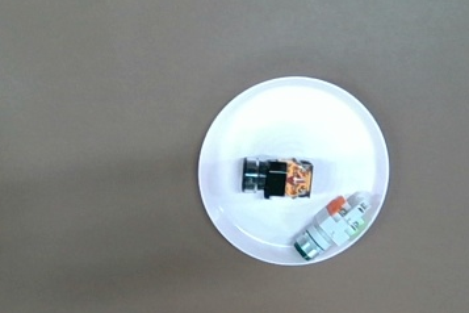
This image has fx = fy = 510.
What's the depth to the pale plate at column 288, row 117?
49.3 cm
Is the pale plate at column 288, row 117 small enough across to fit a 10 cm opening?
No
